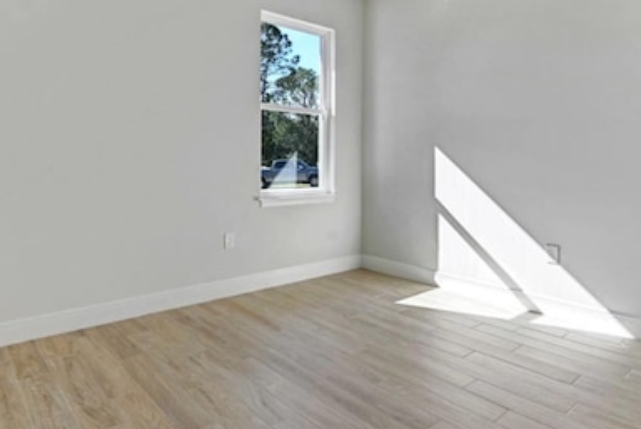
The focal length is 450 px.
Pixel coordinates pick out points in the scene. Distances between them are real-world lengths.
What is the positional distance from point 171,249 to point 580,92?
9.50 feet

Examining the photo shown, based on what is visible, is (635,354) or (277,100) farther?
(277,100)

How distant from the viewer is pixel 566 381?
2.33 m

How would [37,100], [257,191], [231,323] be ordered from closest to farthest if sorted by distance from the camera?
[37,100]
[231,323]
[257,191]

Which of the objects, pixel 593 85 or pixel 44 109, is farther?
pixel 593 85

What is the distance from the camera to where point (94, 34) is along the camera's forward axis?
2529mm

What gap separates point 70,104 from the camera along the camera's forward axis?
2.49m

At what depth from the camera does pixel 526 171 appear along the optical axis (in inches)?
128

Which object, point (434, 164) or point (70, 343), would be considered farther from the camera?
point (434, 164)

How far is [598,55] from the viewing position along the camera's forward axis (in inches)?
113

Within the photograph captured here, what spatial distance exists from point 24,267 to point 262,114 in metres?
1.99

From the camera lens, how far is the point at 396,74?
156 inches

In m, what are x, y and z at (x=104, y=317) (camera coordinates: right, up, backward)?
(-1.36, -0.64, -2.76)

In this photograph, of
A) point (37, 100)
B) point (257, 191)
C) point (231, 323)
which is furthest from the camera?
point (257, 191)

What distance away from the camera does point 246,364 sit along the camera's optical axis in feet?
7.67

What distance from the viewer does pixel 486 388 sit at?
87.4 inches

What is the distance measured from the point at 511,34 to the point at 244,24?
1.96 m

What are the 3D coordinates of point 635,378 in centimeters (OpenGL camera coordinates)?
(151, -77, -239)

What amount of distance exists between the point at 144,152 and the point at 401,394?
6.80ft

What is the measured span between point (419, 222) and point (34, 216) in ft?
9.52

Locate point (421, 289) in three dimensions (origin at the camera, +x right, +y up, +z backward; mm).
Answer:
(800, -586, -3780)

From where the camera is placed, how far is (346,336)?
2.76m

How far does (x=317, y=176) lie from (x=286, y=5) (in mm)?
1509
